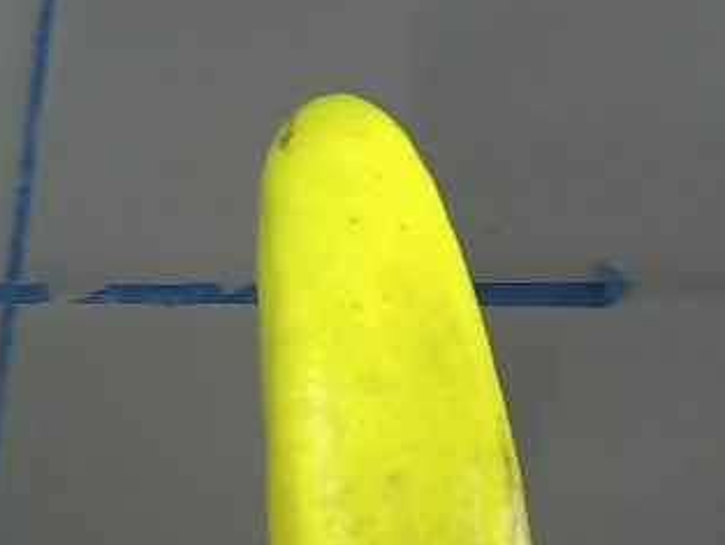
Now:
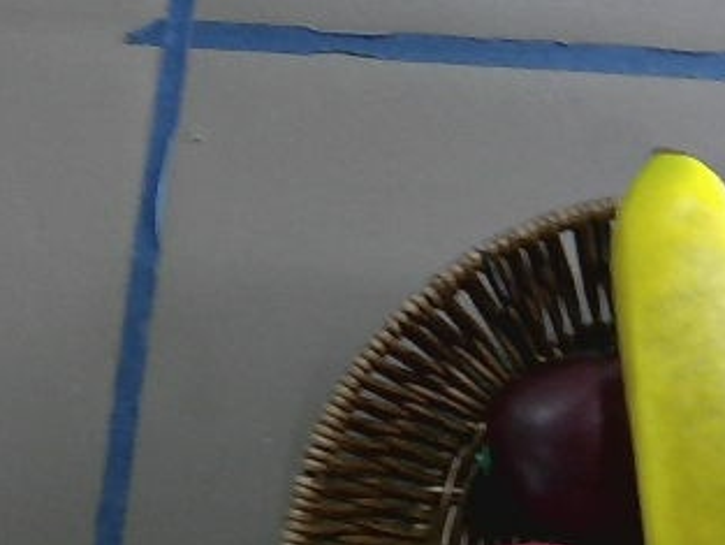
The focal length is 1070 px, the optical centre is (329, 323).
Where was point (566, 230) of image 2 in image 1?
out of view
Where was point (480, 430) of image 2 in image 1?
out of view
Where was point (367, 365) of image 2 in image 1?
out of view
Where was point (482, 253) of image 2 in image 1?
out of view
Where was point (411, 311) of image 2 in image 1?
out of view
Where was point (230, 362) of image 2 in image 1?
out of view
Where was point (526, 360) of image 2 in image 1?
out of view
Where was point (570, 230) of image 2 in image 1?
out of view
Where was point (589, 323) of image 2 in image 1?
out of view
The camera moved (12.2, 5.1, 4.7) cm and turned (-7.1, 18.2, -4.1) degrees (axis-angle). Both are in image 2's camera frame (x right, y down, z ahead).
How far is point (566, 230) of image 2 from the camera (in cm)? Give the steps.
Match in image 1: out of view, so can't triangulate
Estimated depth ~ 31.1 cm
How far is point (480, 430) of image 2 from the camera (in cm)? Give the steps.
Match in image 1: out of view, so can't triangulate
Estimated depth ~ 34.1 cm
